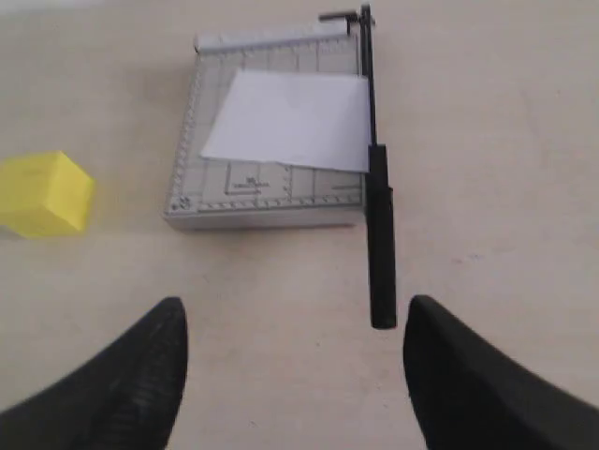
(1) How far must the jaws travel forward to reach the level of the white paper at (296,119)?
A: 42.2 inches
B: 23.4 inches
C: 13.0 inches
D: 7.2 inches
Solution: C: 13.0 inches
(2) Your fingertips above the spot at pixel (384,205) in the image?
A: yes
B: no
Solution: B: no
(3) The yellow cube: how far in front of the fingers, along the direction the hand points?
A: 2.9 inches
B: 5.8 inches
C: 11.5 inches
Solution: C: 11.5 inches
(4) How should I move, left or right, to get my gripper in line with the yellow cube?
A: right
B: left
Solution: B: left
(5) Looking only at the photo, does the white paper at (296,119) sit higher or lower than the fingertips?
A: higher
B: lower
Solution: A: higher
